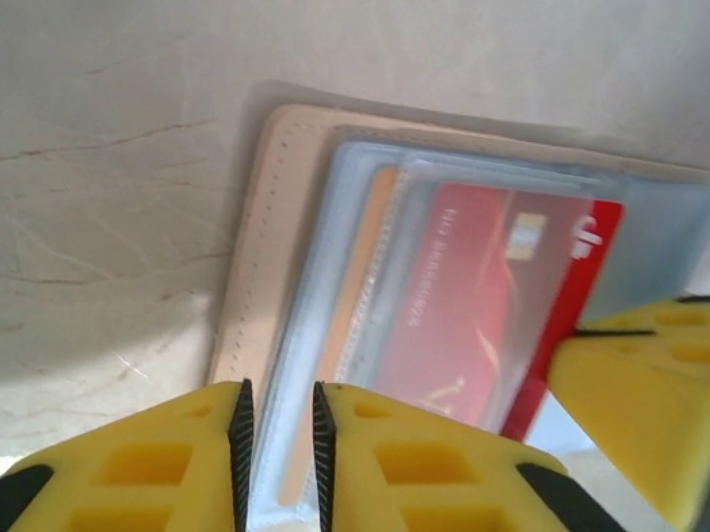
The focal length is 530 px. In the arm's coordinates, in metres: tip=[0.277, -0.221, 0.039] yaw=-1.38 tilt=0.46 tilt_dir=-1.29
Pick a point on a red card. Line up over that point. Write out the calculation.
Red card: pixel (470, 302)
Where the gripper would land: (242, 348)
Error right in the picture ≈ 0.052 m
Error up in the picture ≈ 0.001 m
Picture right, in the arm's axes = (cos(yaw), sin(yaw)) = (cos(-1.38), sin(-1.38)) = (0.190, -0.982)
Picture up, in the arm's axes = (-sin(yaw), cos(yaw)) = (0.982, 0.190)
Move = error right · picture right + error up · picture up = 0.052 · (0.190, -0.982) + 0.001 · (0.982, 0.190) = (0.011, -0.051) m
Target = tip + move = (0.277, -0.221) + (0.011, -0.051) = (0.288, -0.272) m
Length of the move = √(0.011² + (-0.051)²) = 0.052 m
Lined up before the move (within 0.02 m)? 0.052 ≥ 0.02, so no
